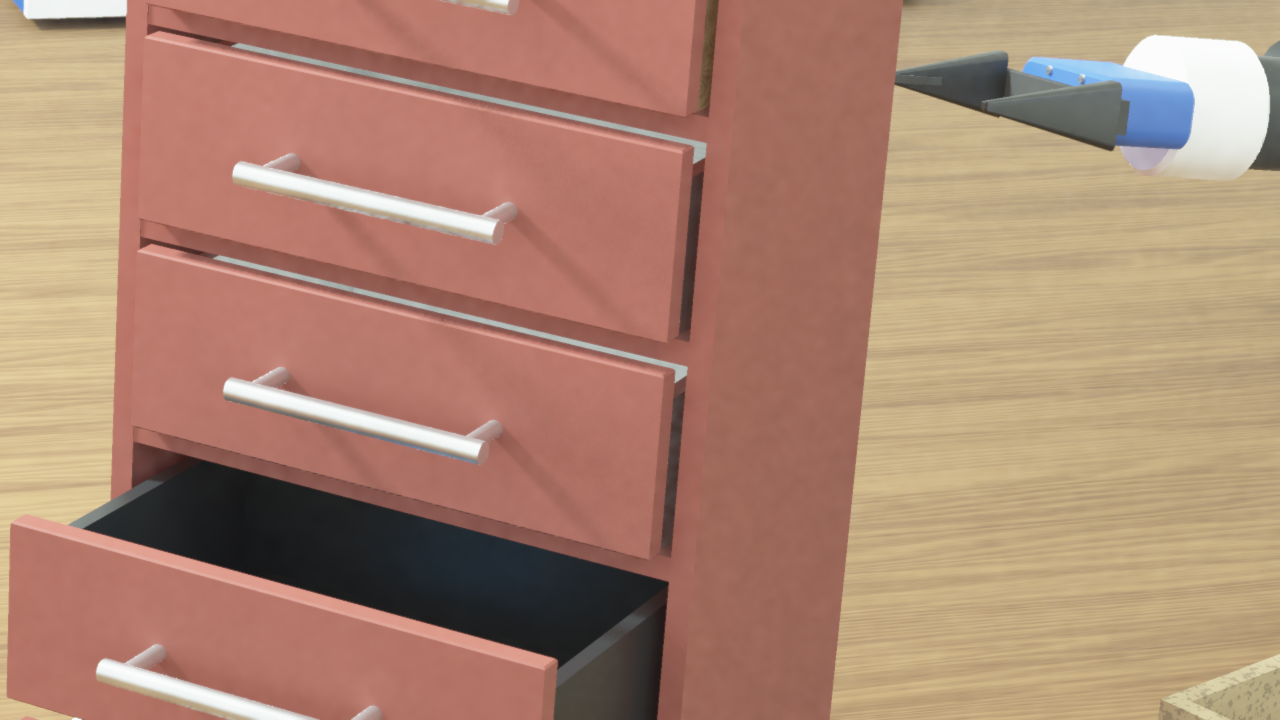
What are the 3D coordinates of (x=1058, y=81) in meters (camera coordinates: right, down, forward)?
(0.212, -0.141, 2.008)

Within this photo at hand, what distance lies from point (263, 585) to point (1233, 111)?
1.902 ft

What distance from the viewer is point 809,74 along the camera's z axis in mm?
1761

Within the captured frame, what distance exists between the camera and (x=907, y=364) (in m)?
2.670

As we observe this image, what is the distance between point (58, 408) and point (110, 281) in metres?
0.244

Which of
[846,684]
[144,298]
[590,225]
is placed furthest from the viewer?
[846,684]

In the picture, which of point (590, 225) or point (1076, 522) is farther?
point (1076, 522)

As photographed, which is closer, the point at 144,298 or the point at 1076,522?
the point at 144,298

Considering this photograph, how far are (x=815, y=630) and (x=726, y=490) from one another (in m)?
0.172

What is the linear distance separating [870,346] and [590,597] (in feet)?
2.750

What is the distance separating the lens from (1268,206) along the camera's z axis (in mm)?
3071

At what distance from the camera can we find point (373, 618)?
171.4cm

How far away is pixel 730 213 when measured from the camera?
5.616 feet

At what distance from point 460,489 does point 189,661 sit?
14.4cm

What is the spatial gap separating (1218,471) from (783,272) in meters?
0.809

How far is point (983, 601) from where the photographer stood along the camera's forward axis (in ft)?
7.545

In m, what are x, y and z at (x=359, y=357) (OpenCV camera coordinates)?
(-0.127, -0.001, 1.796)

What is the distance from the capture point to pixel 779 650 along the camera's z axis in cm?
188.7

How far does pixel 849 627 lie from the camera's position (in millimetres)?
2250

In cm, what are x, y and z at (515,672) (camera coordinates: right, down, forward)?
(-5.3, 13.3, 168.7)

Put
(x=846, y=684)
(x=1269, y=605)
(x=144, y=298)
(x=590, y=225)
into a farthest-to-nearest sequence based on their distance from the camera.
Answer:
(x=1269, y=605) > (x=846, y=684) > (x=144, y=298) > (x=590, y=225)

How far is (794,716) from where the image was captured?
1.927 m

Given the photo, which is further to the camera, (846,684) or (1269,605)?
(1269,605)
